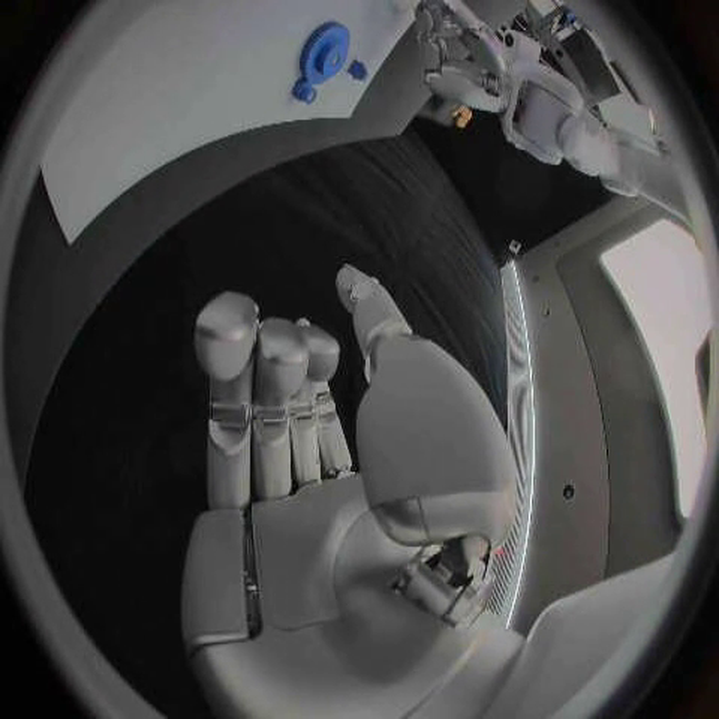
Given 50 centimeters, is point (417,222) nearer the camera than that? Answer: no
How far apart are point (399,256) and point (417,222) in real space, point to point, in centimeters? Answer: 39.7
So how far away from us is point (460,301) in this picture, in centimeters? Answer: 140.0
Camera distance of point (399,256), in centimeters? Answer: 106.5
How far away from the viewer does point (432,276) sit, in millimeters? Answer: 1223
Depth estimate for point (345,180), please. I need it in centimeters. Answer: 93.7
